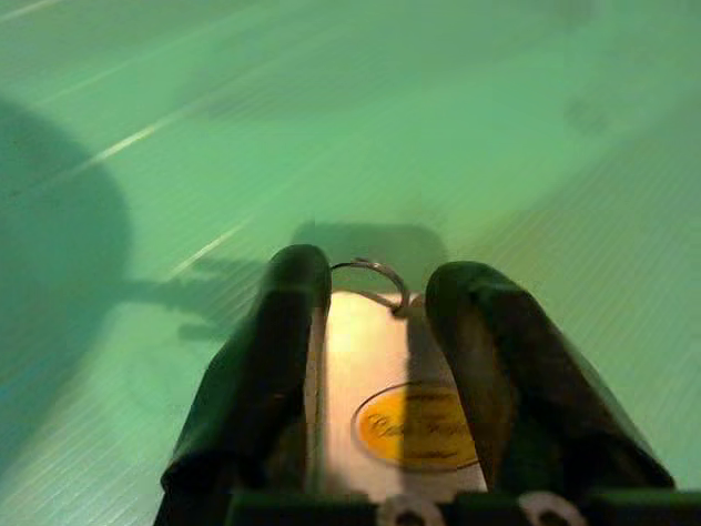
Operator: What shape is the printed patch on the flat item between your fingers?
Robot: The printed patch is oval.
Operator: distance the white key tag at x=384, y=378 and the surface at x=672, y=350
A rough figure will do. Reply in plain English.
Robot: Straight-line distance, the white key tag at x=384, y=378 to the surface at x=672, y=350: 10cm.
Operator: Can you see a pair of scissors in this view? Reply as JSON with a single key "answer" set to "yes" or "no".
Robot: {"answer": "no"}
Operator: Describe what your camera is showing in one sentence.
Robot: Two dark gripper fingers are positioned around a pale, flat item with a metal ring and an orange-yellow label, over a green surface with shadows on it.
